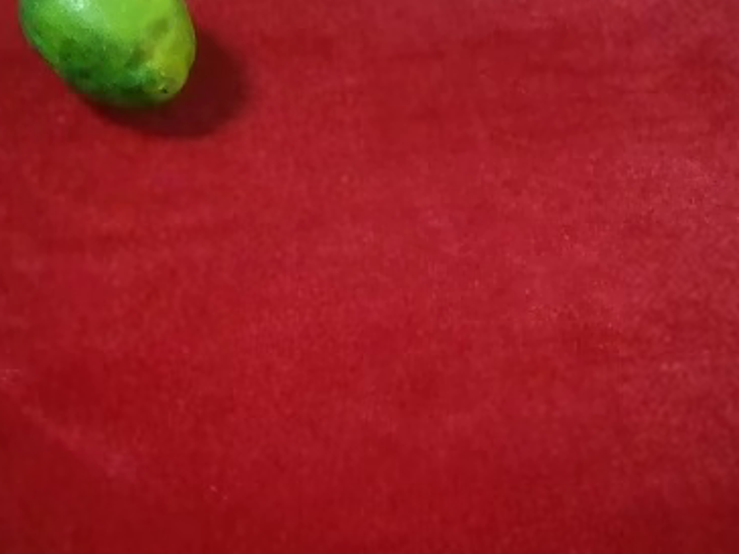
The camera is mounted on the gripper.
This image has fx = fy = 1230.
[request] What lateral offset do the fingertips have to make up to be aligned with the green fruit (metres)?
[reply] 0.095 m left
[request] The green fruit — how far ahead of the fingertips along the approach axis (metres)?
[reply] 0.382 m
